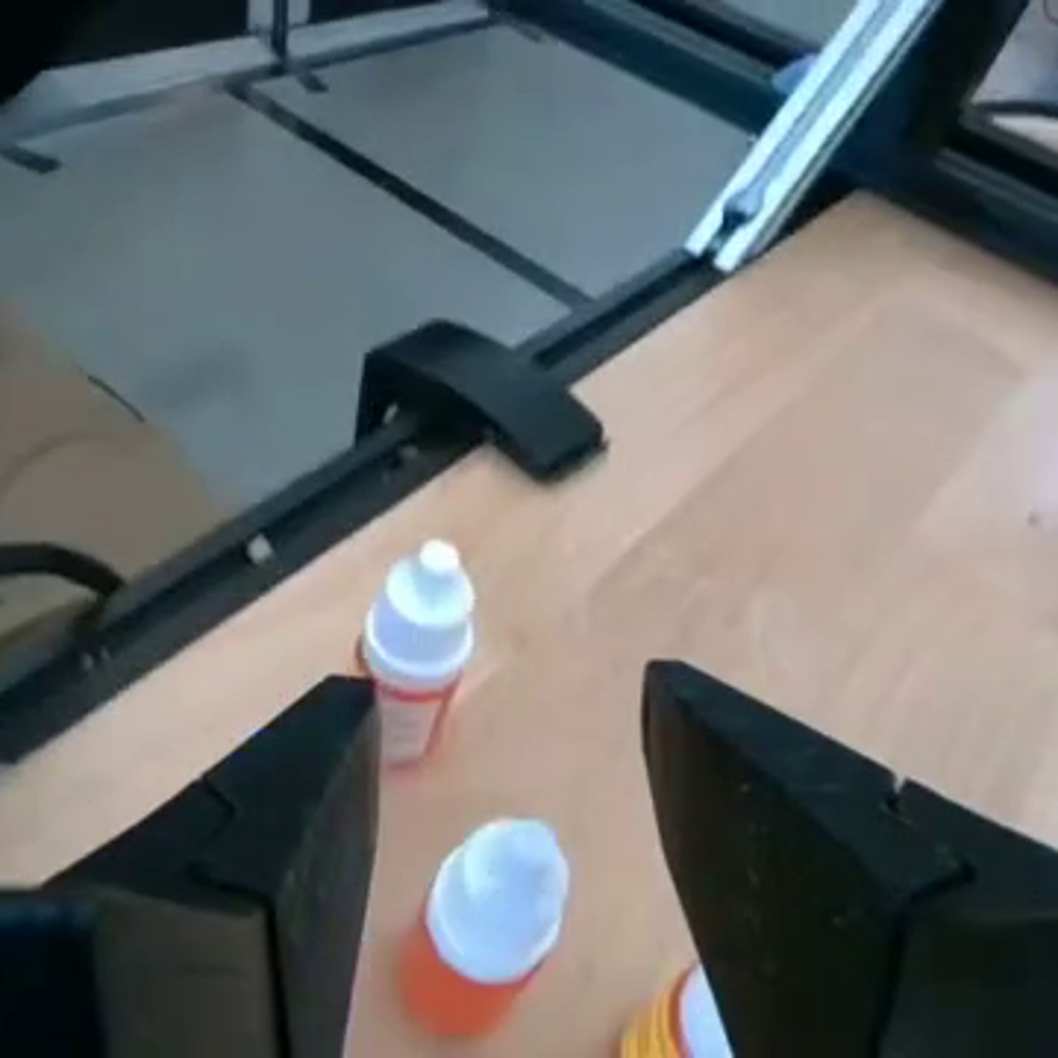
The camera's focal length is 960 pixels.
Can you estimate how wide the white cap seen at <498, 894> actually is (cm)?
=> About 1.8 centimetres, judging by the image.
